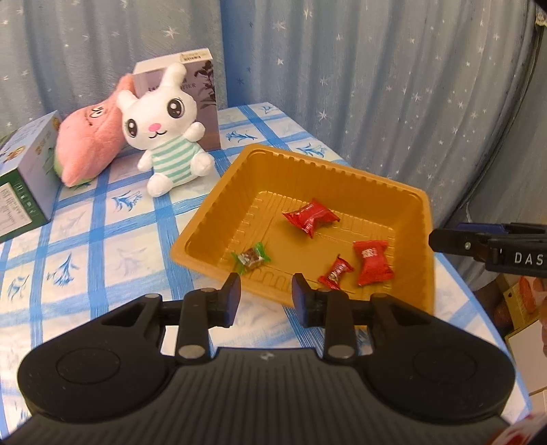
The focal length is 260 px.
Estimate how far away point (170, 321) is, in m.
0.089
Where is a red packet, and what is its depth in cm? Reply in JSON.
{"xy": [341, 266], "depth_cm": 28.9}
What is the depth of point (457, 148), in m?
0.849
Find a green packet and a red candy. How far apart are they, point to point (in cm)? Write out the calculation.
Green packet: at (253, 257), depth: about 29.9 cm
Red candy: at (375, 271), depth: about 28.2 cm
Gap in the image plane: about 14.6 cm
Depth gap = 29.9 - 28.2 = 1.7 cm
Straight-line distance = sqrt(gap in the image plane^2 + depth gap^2) = sqrt(14.6^2 + 1.7^2) = 14.7 cm
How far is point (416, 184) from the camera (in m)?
1.055
